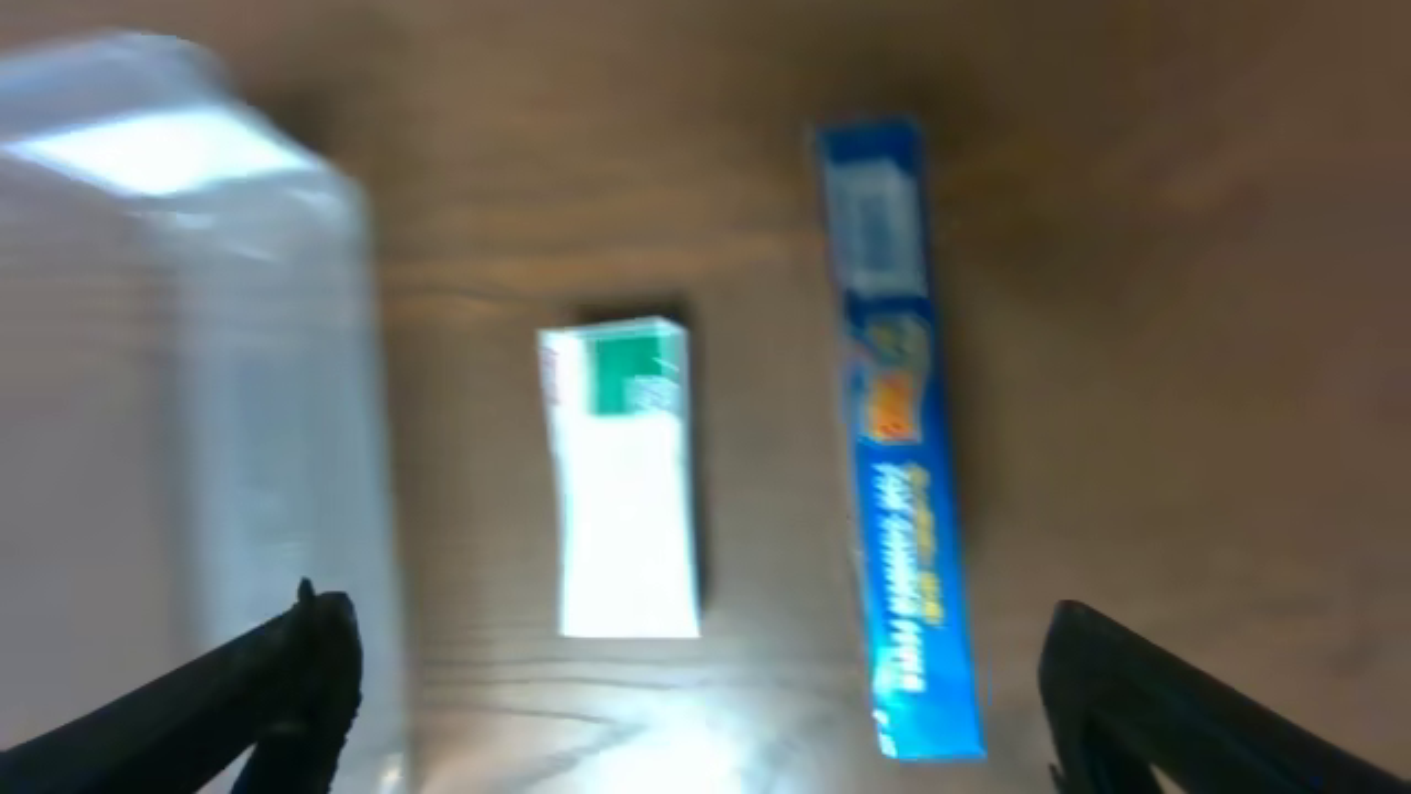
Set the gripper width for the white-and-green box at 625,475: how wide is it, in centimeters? 5.3 cm
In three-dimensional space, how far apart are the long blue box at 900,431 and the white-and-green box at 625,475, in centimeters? 12.2 cm
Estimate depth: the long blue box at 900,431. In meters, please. 0.187 m
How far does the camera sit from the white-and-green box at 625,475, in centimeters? 27.6 cm
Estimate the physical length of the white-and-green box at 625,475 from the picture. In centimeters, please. 12.2 cm
